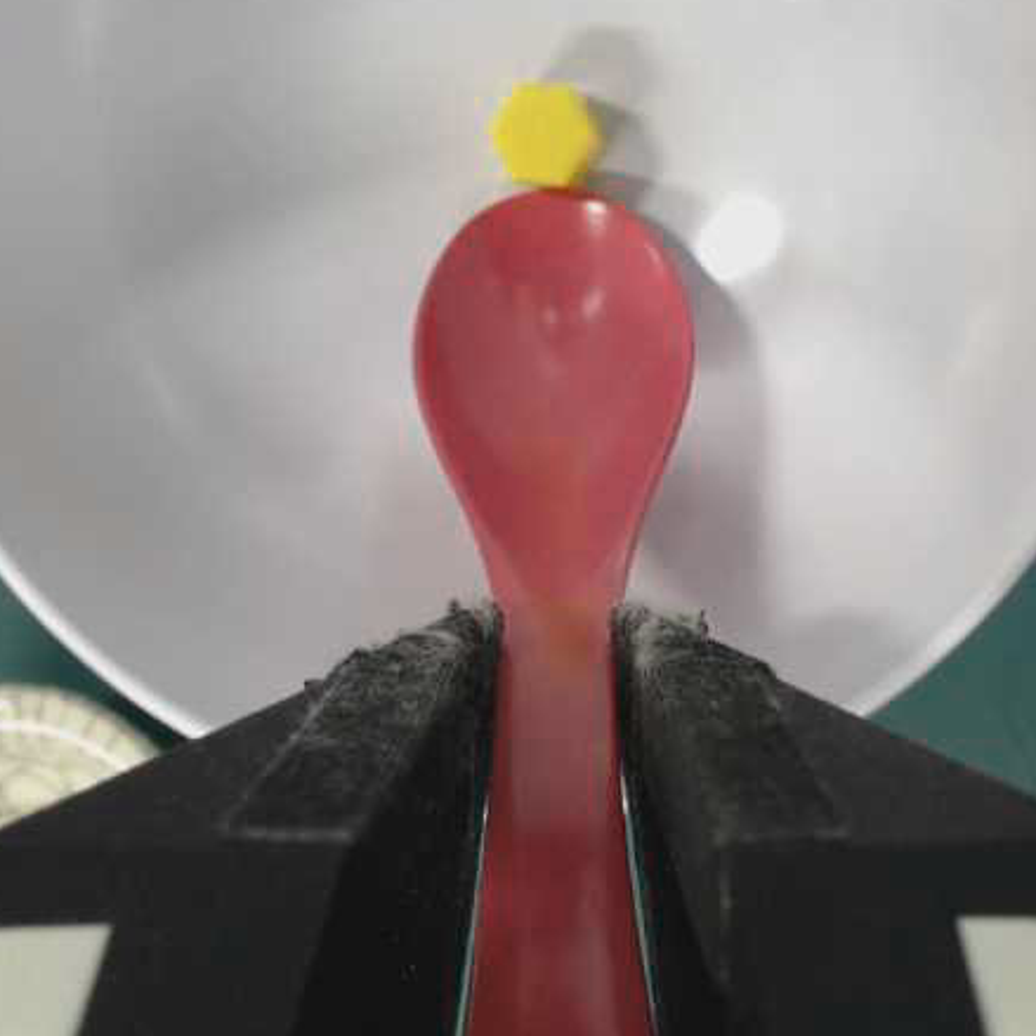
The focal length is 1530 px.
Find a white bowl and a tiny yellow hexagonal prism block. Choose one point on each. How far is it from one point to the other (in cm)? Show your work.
White bowl: at (116, 338), depth ≈ 20.2 cm
Tiny yellow hexagonal prism block: at (539, 130), depth ≈ 20.4 cm
Difference across the image ≈ 6.2 cm
Depth difference = 20.4 - 20.2 = 0.2 cm
Straight-line distance = √(difference across the image² + depth difference²) = √(6.2² + 0.2²) = 6.2 cm
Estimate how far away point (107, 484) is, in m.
0.20
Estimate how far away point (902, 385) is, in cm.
19.9
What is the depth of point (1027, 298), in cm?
18.4
